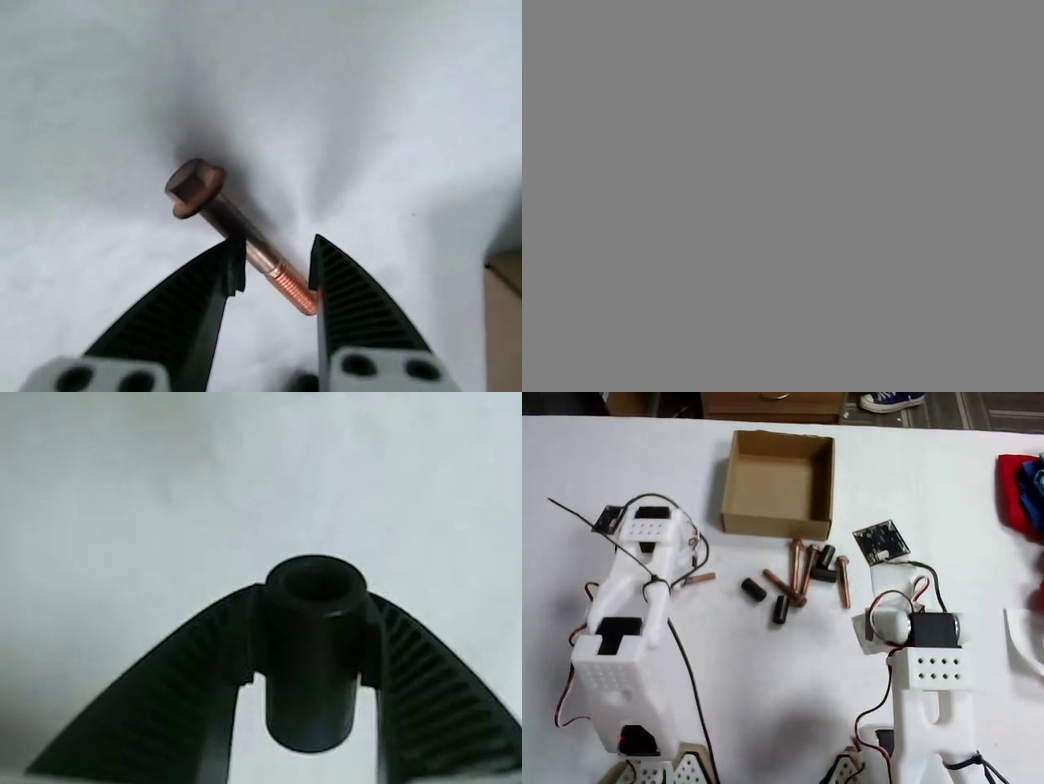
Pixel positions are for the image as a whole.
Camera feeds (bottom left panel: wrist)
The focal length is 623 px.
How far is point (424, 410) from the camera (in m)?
0.21
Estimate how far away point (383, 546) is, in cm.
21.4
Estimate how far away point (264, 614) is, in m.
0.13
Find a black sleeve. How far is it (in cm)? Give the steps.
Pixel: (314, 673)
Edges: (320, 556), (320, 752)
Apparent size = 752 - 556 = 196 px
Physical size ≈ 4.3 cm
Distance from the camera = focal length · physical size / apparent size = 623 · 4.3 / 196 = 13.7 cm
